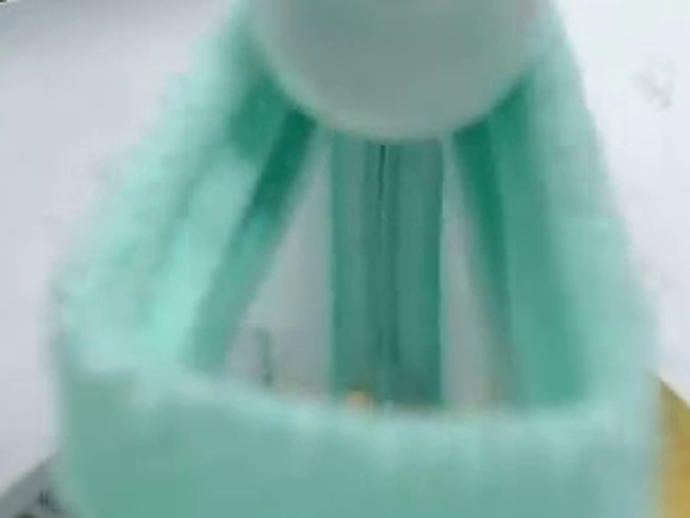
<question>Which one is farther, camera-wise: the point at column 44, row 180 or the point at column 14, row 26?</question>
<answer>the point at column 14, row 26</answer>
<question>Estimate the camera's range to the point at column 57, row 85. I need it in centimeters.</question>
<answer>43.6 cm</answer>
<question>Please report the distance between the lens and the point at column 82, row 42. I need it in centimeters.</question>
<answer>46.2 cm</answer>
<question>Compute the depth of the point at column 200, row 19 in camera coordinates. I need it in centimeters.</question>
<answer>48.1 cm</answer>
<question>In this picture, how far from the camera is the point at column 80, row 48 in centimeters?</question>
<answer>45.8 cm</answer>
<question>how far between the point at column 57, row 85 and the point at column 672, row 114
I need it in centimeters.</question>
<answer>26.8 cm</answer>
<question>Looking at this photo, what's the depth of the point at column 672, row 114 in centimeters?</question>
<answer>44.8 cm</answer>
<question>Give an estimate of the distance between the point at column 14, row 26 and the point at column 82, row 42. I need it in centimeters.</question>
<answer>3.5 cm</answer>
